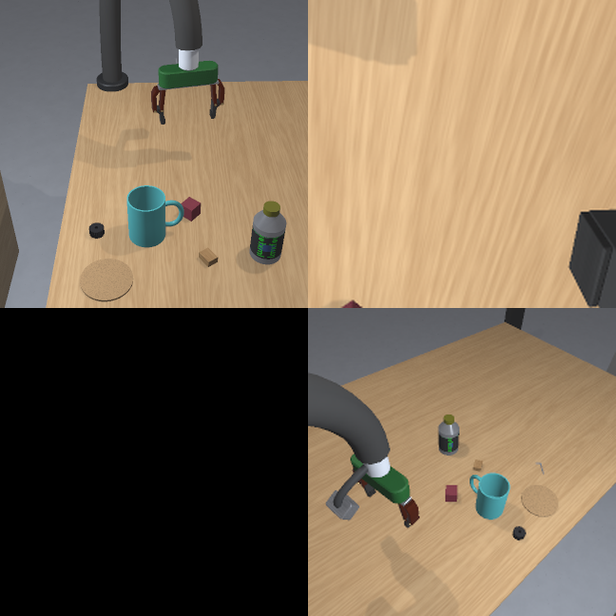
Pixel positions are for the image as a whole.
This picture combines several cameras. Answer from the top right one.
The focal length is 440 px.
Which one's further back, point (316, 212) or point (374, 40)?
point (316, 212)
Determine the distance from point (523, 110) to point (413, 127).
5.8 centimeters
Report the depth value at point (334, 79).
21.1 centimeters
